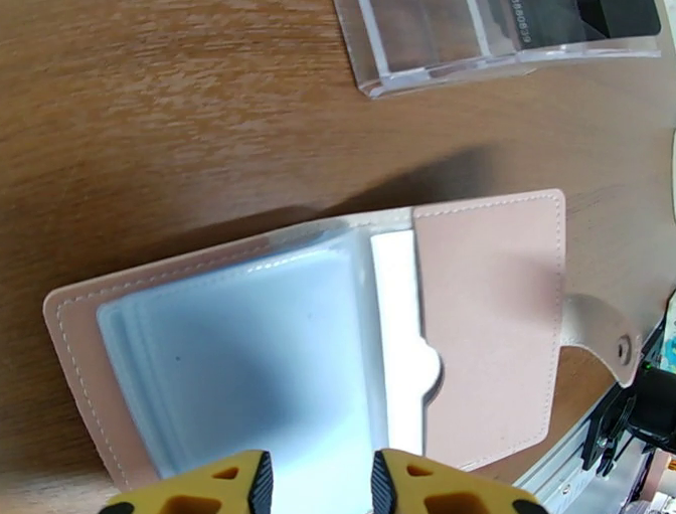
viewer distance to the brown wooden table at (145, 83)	84 mm
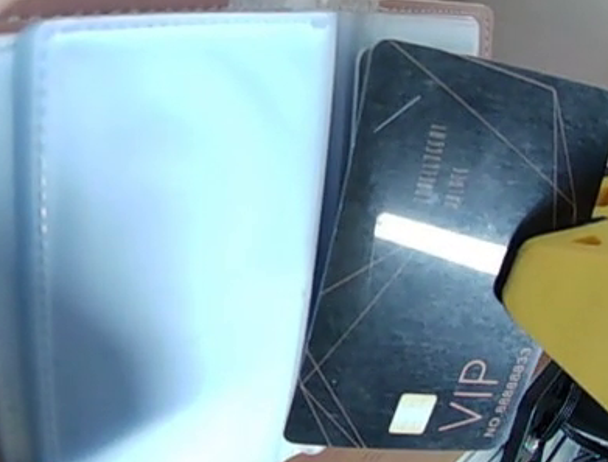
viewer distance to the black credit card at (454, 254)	122 mm
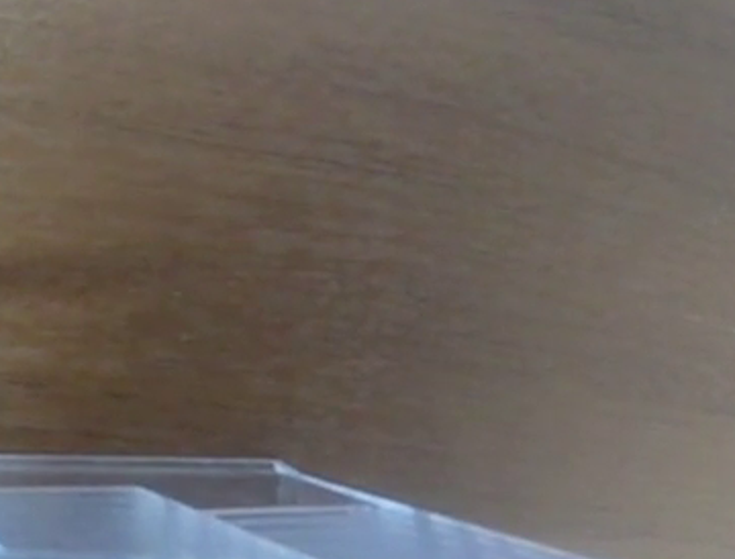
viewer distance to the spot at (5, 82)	123 mm
